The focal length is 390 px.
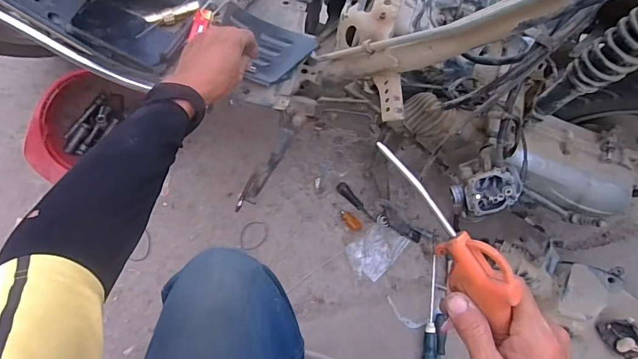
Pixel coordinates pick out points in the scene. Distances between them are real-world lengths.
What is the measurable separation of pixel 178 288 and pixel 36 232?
0.15m

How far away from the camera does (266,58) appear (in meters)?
0.61

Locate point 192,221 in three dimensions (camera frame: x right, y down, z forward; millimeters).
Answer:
(-289, 95, 883)

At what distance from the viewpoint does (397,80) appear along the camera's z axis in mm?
530

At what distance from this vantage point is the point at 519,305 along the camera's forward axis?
293 mm

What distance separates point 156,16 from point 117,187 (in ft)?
1.48

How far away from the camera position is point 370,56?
0.54 m

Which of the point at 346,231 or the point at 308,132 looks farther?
the point at 308,132

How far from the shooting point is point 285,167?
0.93 metres

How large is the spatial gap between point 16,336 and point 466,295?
1.010 feet

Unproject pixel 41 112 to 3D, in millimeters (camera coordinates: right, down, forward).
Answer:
(-567, -136, 793)

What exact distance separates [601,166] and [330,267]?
51.9 cm

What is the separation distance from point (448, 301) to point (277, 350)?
208 mm

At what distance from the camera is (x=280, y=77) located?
2.010 feet

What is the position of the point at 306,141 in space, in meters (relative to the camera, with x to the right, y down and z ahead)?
(-0.031, -0.094, 0.954)

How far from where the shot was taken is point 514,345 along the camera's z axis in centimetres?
28.5

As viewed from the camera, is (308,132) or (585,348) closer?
(585,348)

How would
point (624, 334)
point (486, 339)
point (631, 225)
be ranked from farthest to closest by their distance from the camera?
point (631, 225) > point (624, 334) > point (486, 339)

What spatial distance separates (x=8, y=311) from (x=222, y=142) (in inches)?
32.03

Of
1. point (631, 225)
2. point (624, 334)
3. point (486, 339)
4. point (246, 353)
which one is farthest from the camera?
point (631, 225)

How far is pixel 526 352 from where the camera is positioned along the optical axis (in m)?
0.28

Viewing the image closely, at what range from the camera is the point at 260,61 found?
60.5cm

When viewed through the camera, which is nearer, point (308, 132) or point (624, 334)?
point (624, 334)
